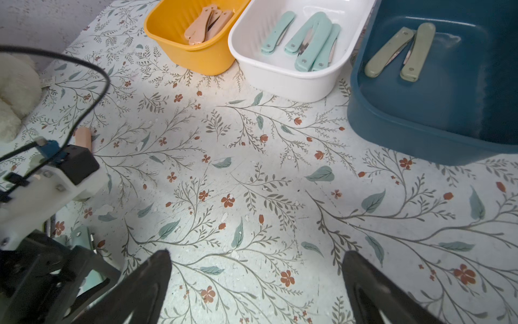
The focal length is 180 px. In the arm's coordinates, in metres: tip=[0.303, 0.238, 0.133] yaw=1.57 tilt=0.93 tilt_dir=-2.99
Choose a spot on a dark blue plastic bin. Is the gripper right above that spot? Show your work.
Dark blue plastic bin: at (446, 118)
Spot straight below the gripper: (279, 257)
Gap right in the image: about 0.215 m
Gap up in the image: about 0.145 m
Image right, in the arm's axes = (cos(yaw), sin(yaw)) = (cos(1.57), sin(1.57)) = (0.001, 1.000)
Image up, in the arm's axes = (-sin(yaw), cos(yaw)) = (-1.000, 0.001)
Move = gap right * image right + gap up * image up = 0.215 * (0.001, 1.000) + 0.145 * (-1.000, 0.001) = (-0.145, 0.215) m
New position = tip + move = (0.303, 0.238) + (-0.145, 0.215) = (0.158, 0.453) m
Length of the move = sqrt((-0.145)^2 + 0.215^2) = 0.259 m
Lined up (within 0.02 m)? 0.259 >= 0.02, so no
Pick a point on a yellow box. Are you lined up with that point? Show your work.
Yellow box: at (207, 57)
Spot straight below the gripper: (279, 257)
Gap right in the image: about -0.093 m
Gap up in the image: about 0.257 m
Image right, in the arm's axes = (cos(yaw), sin(yaw)) = (cos(1.57), sin(1.57)) = (0.001, 1.000)
Image up, in the arm's axes = (-sin(yaw), cos(yaw)) = (-1.000, 0.001)
Move = gap right * image right + gap up * image up = -0.093 * (0.001, 1.000) + 0.257 * (-1.000, 0.001) = (-0.257, -0.093) m
New position = tip + move = (0.303, 0.238) + (-0.257, -0.093) = (0.046, 0.145) m
Length of the move = sqrt((-0.257)^2 + (-0.093)^2) = 0.273 m
Lined up (within 0.02 m)? 0.273 >= 0.02, so no
